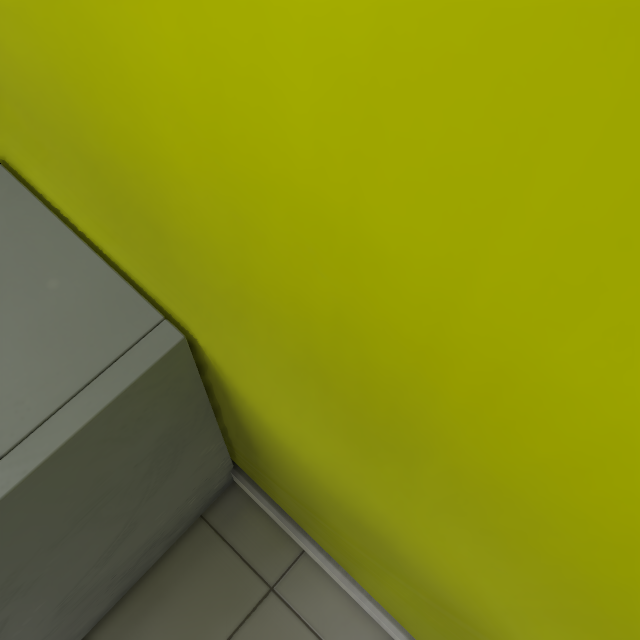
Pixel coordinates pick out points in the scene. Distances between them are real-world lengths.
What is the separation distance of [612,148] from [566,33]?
19mm

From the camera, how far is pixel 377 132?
12.4 cm

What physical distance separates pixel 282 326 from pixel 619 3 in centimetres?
20.1

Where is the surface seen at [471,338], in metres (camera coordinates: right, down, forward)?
(0.041, 0.005, 0.154)

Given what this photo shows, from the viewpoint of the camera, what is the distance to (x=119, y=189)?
29.6 centimetres

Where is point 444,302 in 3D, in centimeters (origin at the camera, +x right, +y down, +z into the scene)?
(3.3, -0.5, 15.2)

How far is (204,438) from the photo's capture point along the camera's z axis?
2.120ft

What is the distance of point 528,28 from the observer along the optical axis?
8.4 centimetres

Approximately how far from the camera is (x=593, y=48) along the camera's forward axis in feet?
0.262

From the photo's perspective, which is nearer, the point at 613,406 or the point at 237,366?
the point at 613,406

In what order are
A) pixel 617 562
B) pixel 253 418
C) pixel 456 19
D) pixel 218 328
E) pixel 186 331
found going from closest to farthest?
1. pixel 456 19
2. pixel 617 562
3. pixel 218 328
4. pixel 186 331
5. pixel 253 418

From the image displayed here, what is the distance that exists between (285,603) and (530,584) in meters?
0.736

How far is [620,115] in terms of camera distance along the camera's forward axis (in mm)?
84

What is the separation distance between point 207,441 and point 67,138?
0.436m

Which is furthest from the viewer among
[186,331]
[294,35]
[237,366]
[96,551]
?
[96,551]

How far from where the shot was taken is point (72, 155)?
1.033 feet

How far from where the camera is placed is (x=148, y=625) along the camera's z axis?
880 millimetres

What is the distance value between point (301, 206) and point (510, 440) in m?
0.097

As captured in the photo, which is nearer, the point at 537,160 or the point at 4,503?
the point at 537,160

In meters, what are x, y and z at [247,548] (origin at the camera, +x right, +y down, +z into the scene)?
(-0.119, 0.374, 0.936)

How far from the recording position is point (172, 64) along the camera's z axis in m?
0.167

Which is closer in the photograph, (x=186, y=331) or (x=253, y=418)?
(x=186, y=331)

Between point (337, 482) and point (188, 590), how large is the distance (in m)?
0.611
